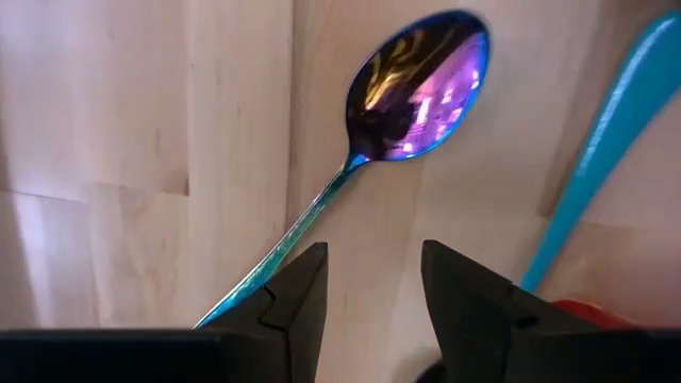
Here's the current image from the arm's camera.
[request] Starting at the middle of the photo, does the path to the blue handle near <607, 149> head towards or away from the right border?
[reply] towards
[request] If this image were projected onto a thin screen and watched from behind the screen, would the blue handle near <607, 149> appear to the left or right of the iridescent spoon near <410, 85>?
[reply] left
